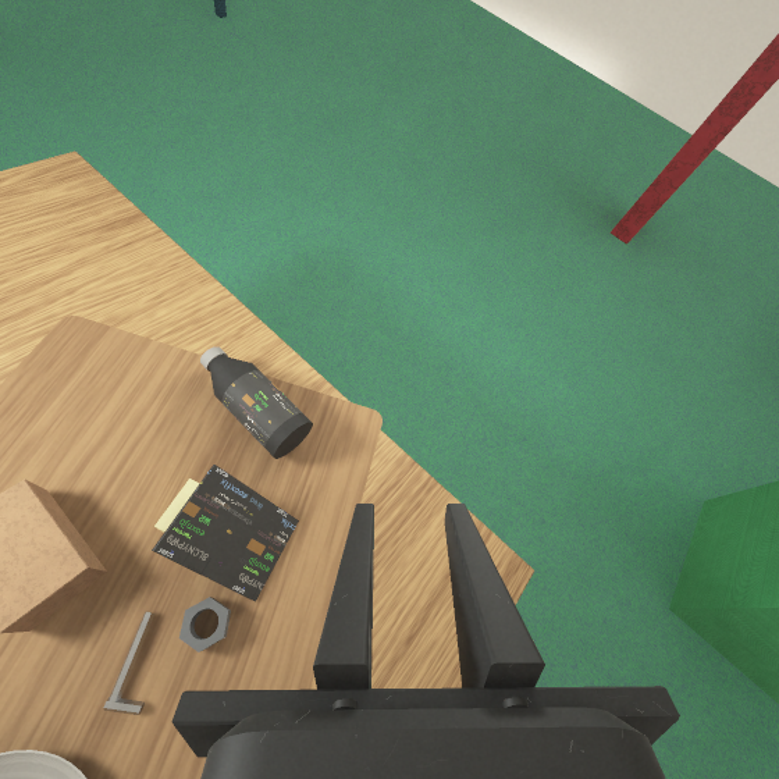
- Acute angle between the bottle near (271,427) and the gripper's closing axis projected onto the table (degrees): 42
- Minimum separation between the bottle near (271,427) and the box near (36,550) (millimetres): 182
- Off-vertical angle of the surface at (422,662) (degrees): 90
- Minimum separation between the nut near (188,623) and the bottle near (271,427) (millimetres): 147
